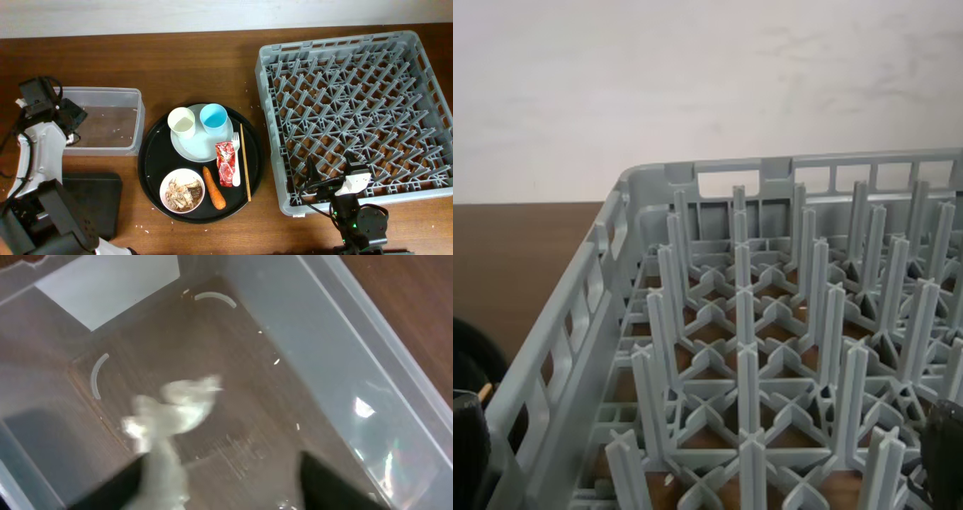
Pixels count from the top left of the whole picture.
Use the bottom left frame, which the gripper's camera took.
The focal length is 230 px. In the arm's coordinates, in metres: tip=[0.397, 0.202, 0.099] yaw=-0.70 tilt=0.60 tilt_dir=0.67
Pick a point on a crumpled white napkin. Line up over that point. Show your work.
Crumpled white napkin: pixel (173, 414)
Where the gripper would land: (209, 437)
Error right in the picture ≈ -0.030 m
Error up in the picture ≈ 0.019 m
Picture right, in the arm's axes = (cos(yaw), sin(yaw)) = (cos(-0.70), sin(-0.70)) = (0.765, -0.644)
Picture up, in the arm's axes = (-sin(yaw), cos(yaw)) = (0.644, 0.765)
Move = error right × picture right + error up × picture up = -0.030 × (0.765, -0.644) + 0.019 × (0.644, 0.765) = (-0.011, 0.034) m
New position = tip + move = (0.397, 0.202) + (-0.011, 0.034) = (0.386, 0.236) m
Length of the move = √((-0.011)² + 0.034²) = 0.036 m
Lined up before the move (within 0.02 m)? 0.036 ≥ 0.02, so no
